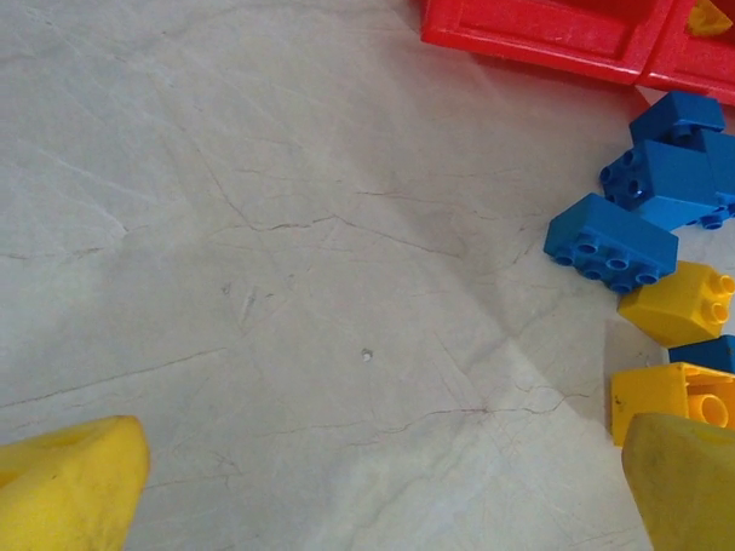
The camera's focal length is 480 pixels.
Should a planner that only sees the left half of the picture be able to grasp the square blue brick at x=618, y=248? Return JSON.

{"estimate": "no"}

Pushing the square blue brick at x=618, y=248 rightward: does that bring it nearer the image centre? Return JSON.

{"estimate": "no"}

